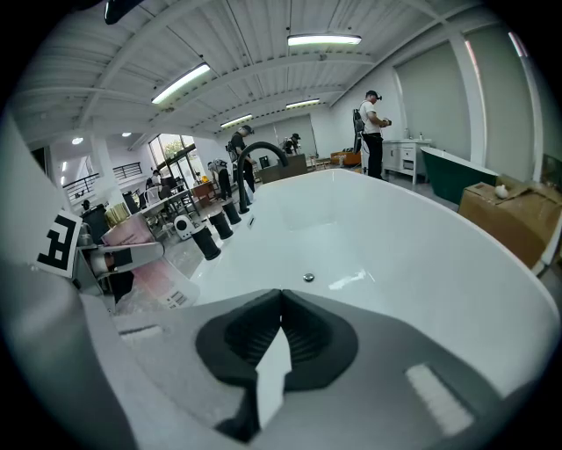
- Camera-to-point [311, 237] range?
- Looks like 108.5 cm.
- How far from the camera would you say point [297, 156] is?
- It's 212.5 cm away.
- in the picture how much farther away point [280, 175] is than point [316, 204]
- My estimate is 108.2 cm.
